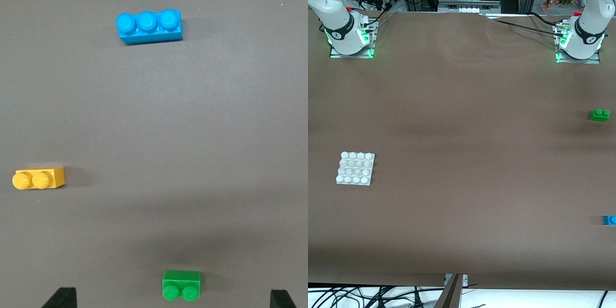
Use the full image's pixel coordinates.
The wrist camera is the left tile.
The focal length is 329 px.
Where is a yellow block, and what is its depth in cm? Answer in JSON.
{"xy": [39, 178], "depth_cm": 50.6}
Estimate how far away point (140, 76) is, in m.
0.532
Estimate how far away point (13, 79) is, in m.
0.535
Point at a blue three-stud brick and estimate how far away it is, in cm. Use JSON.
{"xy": [150, 26], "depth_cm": 46.9}
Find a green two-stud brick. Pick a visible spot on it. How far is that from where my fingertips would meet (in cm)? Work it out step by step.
Where the fingertips would meet: pixel (175, 296), depth ≈ 16.4 cm
Green two-stud brick: pixel (182, 284), depth ≈ 53.6 cm
Ahead = object depth − fingertip depth = 53.6 − 16.4 = 37.2 cm
Right of the fingertips ≈ -1.1 cm
Down from the fingertips ≈ 12.2 cm
Distance = √(ahead² + right² + down²) = √(37.2² + (-1.1)² + 12.2²) = 39.2 cm
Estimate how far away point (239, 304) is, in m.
0.586
